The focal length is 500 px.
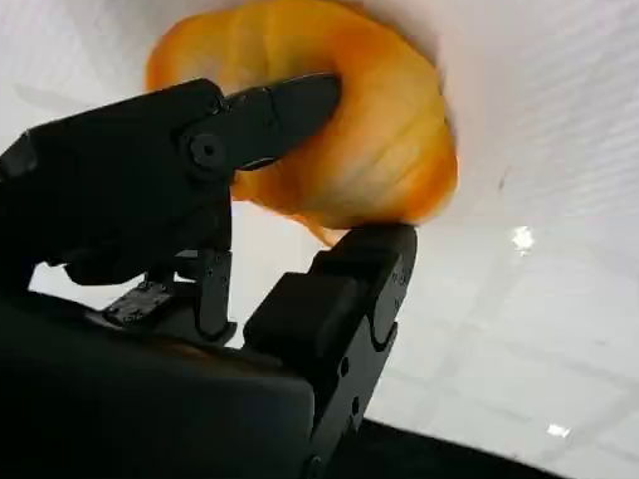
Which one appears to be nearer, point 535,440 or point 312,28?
point 312,28

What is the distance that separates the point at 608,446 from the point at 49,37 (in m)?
0.35

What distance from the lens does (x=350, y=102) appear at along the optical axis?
5.01 inches

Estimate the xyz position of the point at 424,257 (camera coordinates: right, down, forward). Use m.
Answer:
(0.045, 0.008, 0.209)

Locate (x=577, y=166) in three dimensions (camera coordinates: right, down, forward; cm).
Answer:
(7.8, -2.2, 14.9)

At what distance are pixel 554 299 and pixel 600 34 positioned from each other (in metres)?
0.11

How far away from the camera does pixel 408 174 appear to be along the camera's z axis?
0.457 ft

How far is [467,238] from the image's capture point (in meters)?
0.19

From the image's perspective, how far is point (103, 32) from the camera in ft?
0.60

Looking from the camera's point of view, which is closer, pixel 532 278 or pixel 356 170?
pixel 356 170

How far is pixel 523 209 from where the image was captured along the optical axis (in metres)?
0.17

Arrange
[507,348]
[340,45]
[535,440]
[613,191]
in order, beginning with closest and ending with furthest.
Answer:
[340,45] < [613,191] < [507,348] < [535,440]

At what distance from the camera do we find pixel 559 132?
0.467 feet

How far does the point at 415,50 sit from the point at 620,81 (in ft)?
0.17

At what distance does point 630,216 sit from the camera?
0.16 metres

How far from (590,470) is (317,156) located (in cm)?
31.7

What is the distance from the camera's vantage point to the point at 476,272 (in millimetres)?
204

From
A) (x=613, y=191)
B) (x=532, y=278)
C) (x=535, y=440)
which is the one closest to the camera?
(x=613, y=191)

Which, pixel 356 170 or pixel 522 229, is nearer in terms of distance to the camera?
pixel 356 170

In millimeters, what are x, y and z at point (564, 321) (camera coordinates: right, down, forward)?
(104, 35, 207)

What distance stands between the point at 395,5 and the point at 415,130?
33mm

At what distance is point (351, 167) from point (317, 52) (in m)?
0.03

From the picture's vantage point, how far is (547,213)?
166 mm
